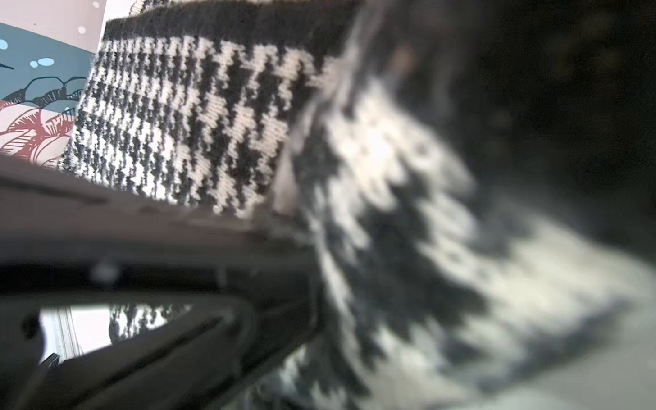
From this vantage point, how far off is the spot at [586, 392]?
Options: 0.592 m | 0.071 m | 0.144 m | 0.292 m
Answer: 0.071 m
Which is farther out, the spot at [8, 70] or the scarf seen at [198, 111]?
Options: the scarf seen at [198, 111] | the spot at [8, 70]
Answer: the spot at [8, 70]
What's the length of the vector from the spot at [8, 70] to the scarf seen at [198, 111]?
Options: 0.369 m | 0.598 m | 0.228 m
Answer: 0.369 m
